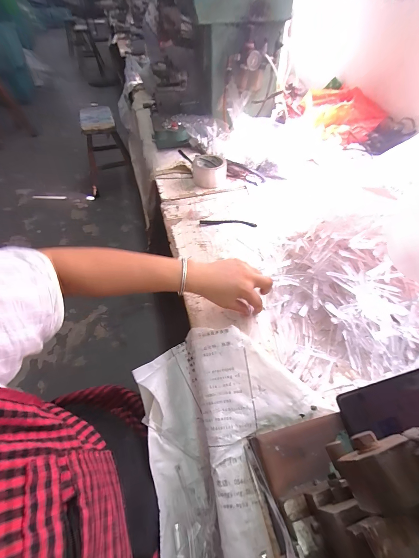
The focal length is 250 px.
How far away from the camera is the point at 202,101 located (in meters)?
1.14

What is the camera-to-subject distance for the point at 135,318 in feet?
5.24

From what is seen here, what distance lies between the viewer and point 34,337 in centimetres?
25.7

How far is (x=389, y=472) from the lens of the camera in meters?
0.17

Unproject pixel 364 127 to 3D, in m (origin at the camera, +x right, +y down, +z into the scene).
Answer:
(0.560, -0.550, 0.899)

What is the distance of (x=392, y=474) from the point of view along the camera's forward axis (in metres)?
0.17

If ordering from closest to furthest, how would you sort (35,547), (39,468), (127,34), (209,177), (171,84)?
(35,547) < (39,468) < (209,177) < (171,84) < (127,34)

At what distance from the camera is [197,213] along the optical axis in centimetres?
69.6

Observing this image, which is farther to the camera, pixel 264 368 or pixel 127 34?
pixel 127 34

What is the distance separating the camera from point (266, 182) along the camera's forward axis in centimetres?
79.3

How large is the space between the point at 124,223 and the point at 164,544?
2.18 meters

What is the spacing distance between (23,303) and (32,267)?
0.211 ft

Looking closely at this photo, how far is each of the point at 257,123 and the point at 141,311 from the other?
124.4 cm

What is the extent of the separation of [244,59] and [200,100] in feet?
1.51

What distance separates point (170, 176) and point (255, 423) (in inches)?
29.87

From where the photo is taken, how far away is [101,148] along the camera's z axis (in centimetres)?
245.1

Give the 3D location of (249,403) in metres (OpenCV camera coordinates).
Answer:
(0.059, 0.185, 0.369)

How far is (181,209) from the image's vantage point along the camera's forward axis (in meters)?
0.72

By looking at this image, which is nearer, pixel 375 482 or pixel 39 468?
pixel 375 482

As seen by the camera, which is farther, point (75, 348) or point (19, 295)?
point (75, 348)

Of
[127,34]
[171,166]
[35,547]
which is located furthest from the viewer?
[127,34]

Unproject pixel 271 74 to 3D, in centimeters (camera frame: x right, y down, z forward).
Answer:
(20.4, -67.4, 81.5)

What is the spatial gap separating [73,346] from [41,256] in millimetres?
1311
